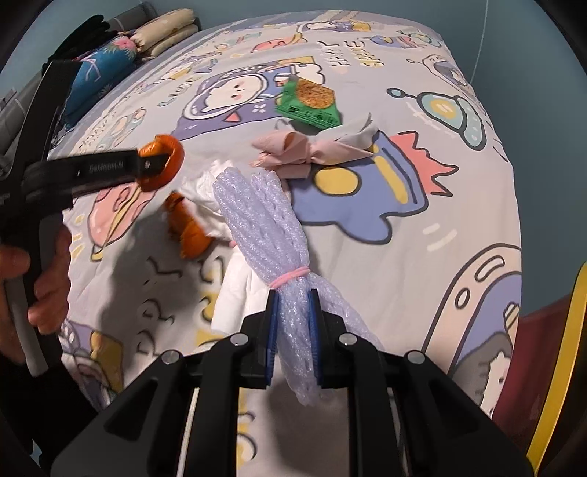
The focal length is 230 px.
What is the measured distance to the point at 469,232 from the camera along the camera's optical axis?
157mm

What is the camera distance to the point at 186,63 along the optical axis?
535mm

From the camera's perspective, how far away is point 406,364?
61mm

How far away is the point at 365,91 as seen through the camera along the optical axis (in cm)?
26.9

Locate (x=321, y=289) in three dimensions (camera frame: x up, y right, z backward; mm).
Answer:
(-28, 16, -119)

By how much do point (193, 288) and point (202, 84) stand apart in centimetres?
45.4

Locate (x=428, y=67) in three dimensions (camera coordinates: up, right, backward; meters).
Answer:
(0.369, 0.293, -0.310)

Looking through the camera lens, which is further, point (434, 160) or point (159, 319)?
point (434, 160)

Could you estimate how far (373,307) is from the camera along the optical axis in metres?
0.147

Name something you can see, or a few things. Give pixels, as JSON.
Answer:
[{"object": "foam net", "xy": [264, 235]}]

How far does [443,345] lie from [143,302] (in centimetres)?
25.3

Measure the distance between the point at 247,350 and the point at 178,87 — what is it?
1.981 feet

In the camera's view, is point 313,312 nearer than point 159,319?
Yes

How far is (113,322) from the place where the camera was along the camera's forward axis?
0.163m

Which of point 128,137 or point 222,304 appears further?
point 128,137

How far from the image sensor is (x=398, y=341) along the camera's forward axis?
132 mm

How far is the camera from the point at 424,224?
0.169 m

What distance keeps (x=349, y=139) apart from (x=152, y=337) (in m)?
0.255
